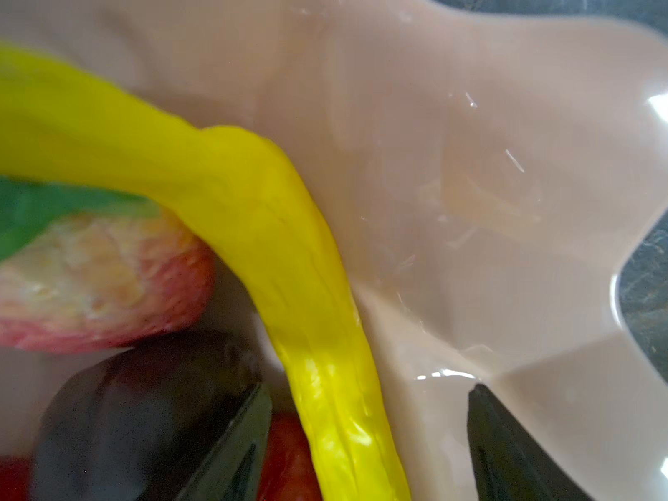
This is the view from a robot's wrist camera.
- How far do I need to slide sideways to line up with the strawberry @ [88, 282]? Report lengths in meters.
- Measured left/right from the fingertips, the strawberry @ [88, 282] sits 0.066m to the left.
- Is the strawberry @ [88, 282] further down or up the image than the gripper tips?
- In the image, the strawberry @ [88, 282] appears further up.
